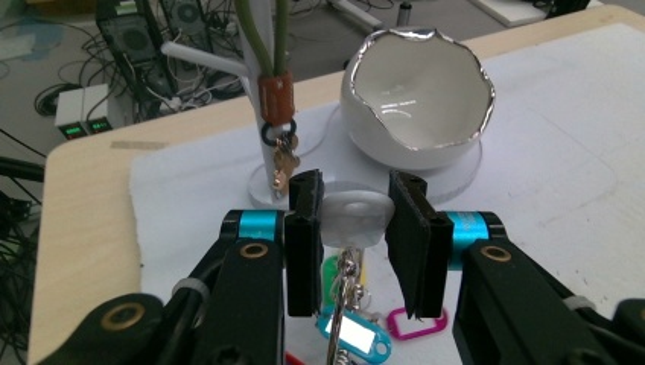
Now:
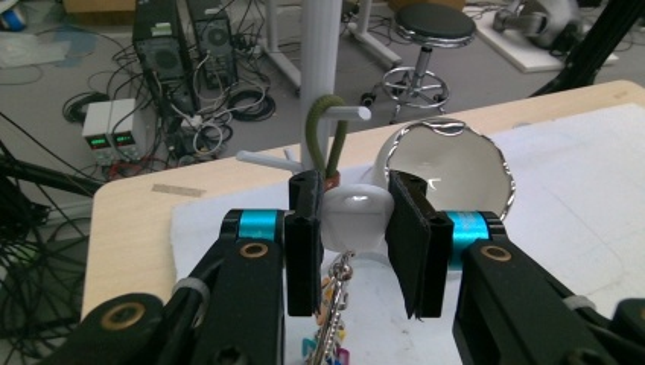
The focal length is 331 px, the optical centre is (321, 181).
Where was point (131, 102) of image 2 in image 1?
[104, 88]
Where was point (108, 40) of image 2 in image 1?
[75, 29]
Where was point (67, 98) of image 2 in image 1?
[38, 92]
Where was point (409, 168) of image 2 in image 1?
[381, 93]
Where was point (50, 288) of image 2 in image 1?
hidden
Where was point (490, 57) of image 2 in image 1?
[473, 14]
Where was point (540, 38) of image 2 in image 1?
out of view
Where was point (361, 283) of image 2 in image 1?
hidden
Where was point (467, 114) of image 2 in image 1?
hidden
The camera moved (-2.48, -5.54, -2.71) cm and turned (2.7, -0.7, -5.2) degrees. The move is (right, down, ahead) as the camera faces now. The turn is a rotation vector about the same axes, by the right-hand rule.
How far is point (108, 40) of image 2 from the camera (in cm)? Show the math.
In image 1: (75, 29)
Lens distortion: small
With the camera's turn undone = (75, 29) rotated by (-2.7, 0.7, 5.2) degrees = (100, 28)
Shift in y = 28 - 40 = -12 px
Pixels from centre = 28 - 181 = -153 px
Depth = (focal length * move down - pixels from centre * move ahead) / shift = (331 * (-5.54) - (-153) * (-2.71)) / (-12) = (-1833.74 - 414.63) / (-12) = -2248.37 / (-12) = 187.4 cm
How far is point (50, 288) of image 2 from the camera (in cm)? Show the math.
In image 1: hidden, so can't triangulate
Depth by eye: about 91.0 cm
